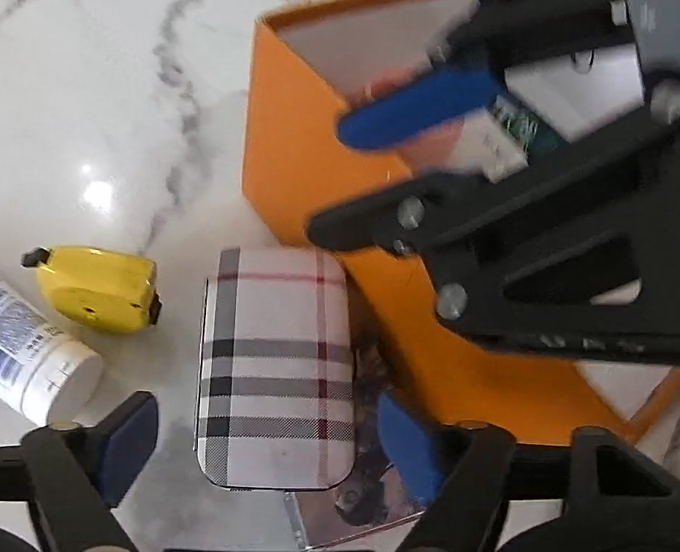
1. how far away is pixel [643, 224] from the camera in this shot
Roughly 7.9cm.
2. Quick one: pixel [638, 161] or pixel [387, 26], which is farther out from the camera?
That's pixel [387, 26].
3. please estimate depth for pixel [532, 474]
That's 9.5cm.
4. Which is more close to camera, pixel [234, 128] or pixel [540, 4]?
Pixel [540, 4], by the look of it.
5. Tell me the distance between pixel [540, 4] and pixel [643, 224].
My estimate is 7.7cm.
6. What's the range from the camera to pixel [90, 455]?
It's 9.7cm away.
